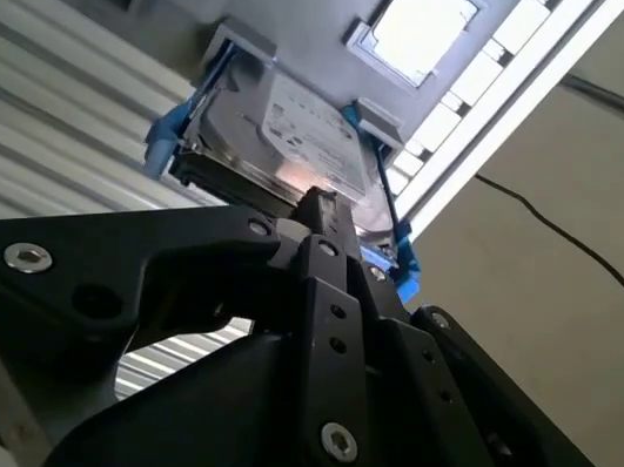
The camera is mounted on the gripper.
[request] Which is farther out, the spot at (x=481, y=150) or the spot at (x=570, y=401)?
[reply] The spot at (x=570, y=401)
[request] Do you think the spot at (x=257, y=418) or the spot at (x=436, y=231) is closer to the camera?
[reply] The spot at (x=257, y=418)
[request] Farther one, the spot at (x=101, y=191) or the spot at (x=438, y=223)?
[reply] The spot at (x=438, y=223)
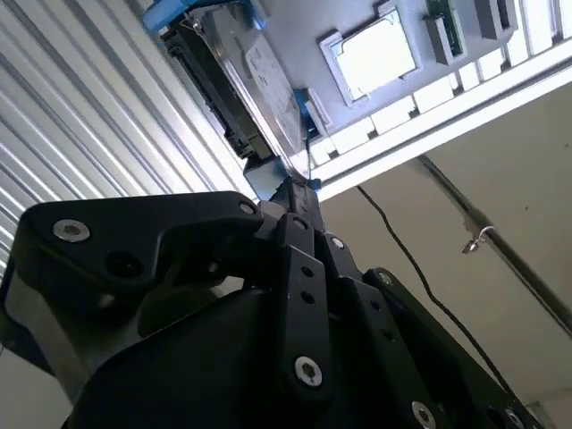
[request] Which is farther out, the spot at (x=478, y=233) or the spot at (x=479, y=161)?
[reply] The spot at (x=479, y=161)
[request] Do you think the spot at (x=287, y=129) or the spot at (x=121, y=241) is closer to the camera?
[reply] The spot at (x=121, y=241)
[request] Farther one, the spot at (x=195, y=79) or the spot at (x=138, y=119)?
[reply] The spot at (x=138, y=119)
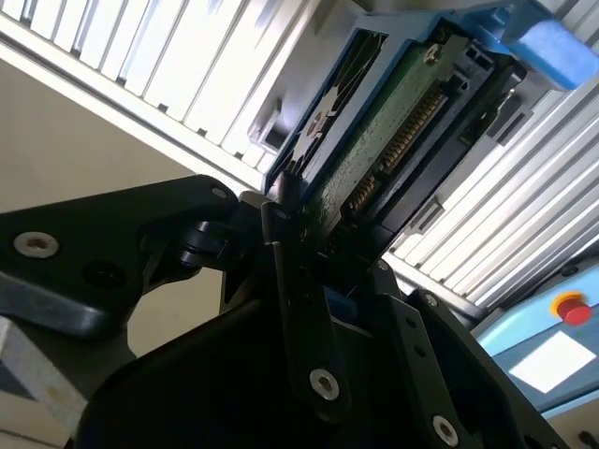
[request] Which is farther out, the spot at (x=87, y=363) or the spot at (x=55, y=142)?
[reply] The spot at (x=55, y=142)
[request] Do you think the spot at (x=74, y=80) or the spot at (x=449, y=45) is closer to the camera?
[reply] The spot at (x=449, y=45)
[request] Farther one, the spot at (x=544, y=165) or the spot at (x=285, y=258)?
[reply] The spot at (x=544, y=165)
